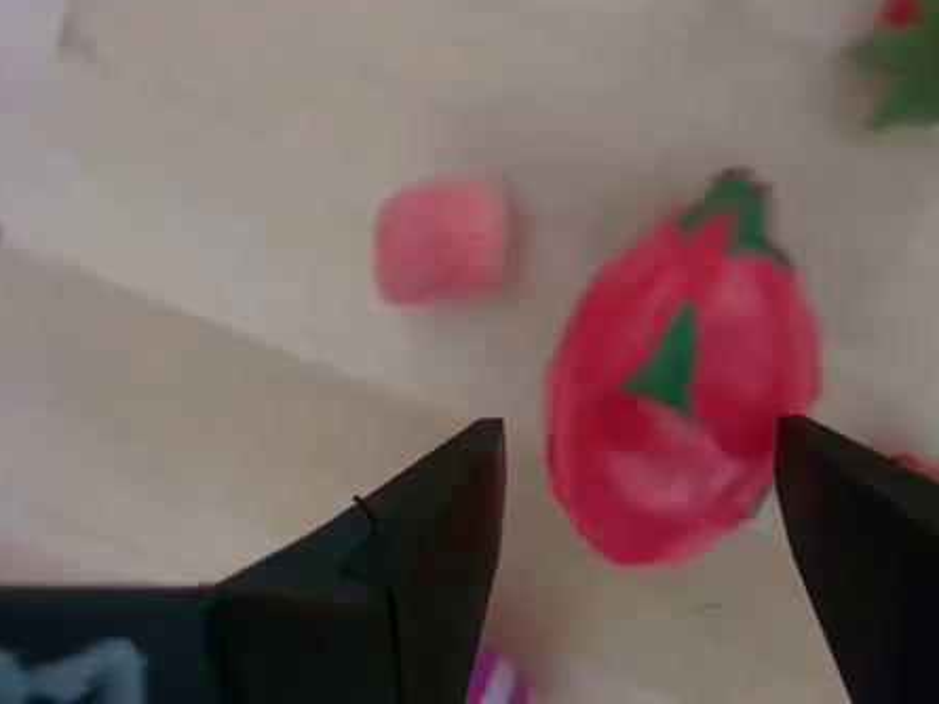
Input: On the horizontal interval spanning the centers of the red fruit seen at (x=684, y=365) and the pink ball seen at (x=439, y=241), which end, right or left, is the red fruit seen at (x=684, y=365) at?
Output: Right.
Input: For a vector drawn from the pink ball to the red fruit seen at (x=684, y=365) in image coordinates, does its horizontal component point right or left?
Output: Right.
